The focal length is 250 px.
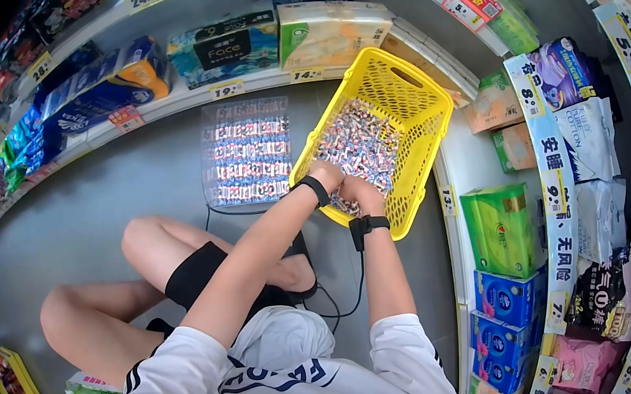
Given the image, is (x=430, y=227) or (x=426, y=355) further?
(x=430, y=227)

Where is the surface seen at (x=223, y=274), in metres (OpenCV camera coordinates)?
(-0.113, 0.092, 0.280)

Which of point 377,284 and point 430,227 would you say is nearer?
point 377,284

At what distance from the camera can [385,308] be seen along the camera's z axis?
0.372 meters

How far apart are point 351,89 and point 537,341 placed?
109.3 centimetres

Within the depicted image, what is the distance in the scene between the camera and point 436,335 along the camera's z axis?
83.5 centimetres

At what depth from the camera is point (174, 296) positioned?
44.1cm

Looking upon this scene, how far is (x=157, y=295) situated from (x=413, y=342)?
1.861 feet

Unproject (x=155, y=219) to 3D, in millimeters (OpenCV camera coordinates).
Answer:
(-368, 42, 484)

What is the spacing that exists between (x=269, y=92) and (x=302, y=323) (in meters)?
0.676

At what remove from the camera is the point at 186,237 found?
0.493 metres

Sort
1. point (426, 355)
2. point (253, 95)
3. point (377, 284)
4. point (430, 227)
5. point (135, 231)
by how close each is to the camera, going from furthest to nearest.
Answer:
point (430, 227), point (253, 95), point (135, 231), point (377, 284), point (426, 355)

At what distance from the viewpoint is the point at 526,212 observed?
0.496 m

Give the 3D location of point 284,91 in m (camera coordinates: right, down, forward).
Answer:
(-0.105, -0.350, 0.773)

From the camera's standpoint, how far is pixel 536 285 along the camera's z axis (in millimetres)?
471

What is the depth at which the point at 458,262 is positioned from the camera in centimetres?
70.4

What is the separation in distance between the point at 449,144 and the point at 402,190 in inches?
10.43

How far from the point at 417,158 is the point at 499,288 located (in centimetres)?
48.2

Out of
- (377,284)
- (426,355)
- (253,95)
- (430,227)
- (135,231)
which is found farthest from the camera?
(430,227)

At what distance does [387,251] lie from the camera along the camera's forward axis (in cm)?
42.0

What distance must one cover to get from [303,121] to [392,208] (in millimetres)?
432

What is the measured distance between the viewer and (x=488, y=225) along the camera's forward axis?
0.609m

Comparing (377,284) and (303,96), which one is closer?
(377,284)
